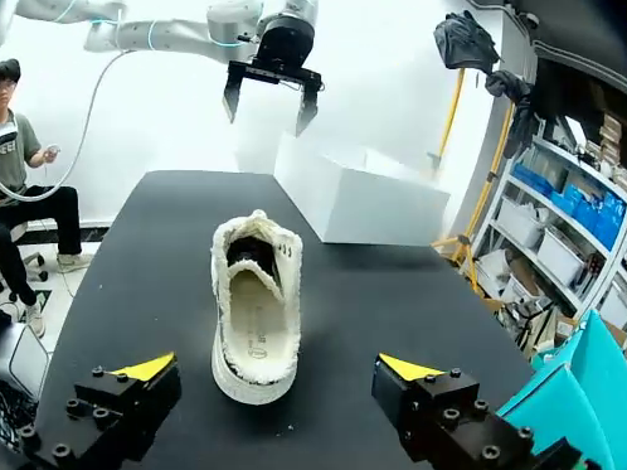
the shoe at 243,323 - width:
71 millimeters
